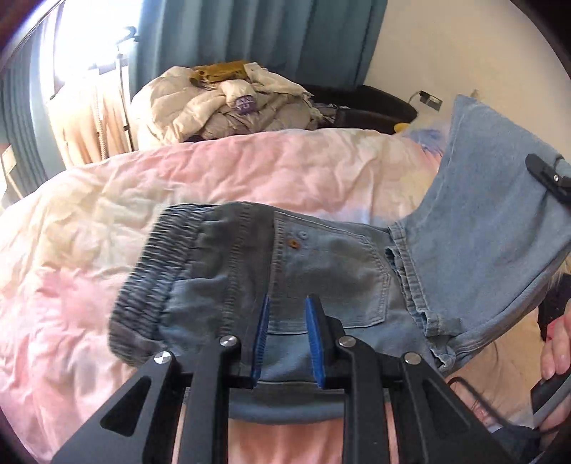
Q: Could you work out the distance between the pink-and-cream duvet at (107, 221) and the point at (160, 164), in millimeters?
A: Approximately 158 millimeters.
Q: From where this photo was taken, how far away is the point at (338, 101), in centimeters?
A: Approximately 142.4 centimeters.
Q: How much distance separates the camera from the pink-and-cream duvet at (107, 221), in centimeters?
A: Approximately 26.3 centimeters.
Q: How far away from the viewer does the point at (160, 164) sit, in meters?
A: Approximately 0.357 meters.
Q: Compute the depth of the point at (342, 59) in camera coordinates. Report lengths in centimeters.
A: Approximately 118.6 centimeters.
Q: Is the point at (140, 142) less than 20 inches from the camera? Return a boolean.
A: False
